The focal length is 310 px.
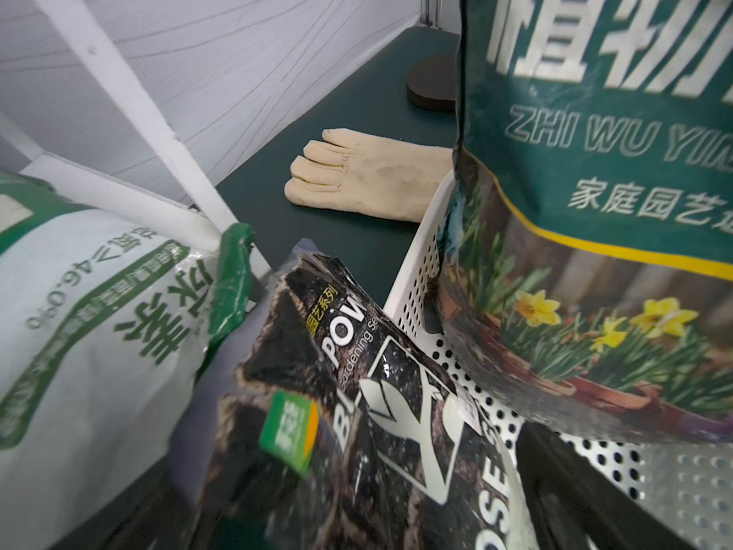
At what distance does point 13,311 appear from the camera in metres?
0.099

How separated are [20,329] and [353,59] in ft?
1.986

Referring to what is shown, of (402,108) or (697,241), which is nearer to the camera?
(697,241)

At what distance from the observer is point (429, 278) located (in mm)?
285

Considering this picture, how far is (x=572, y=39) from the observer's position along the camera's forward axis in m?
0.095

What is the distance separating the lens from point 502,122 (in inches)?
4.69

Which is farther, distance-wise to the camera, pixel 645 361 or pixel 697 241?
pixel 645 361

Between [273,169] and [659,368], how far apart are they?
44.9cm

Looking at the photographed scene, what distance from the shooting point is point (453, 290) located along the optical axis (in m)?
0.205

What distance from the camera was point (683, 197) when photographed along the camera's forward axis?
0.108 m

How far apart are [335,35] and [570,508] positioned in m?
0.616

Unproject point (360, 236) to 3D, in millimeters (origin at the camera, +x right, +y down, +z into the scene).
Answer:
(-7, -43, 368)

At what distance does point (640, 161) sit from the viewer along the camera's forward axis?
0.107 metres

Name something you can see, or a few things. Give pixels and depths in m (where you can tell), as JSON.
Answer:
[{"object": "beige glove", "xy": [366, 177], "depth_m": 0.387}, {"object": "black fertilizer bag", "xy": [389, 429]}]

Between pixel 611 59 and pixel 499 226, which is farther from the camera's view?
pixel 499 226

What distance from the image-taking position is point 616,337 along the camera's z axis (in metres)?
0.148

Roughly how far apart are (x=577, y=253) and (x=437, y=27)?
66.5cm

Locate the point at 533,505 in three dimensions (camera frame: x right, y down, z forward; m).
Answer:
(0.049, 0.063, 0.090)
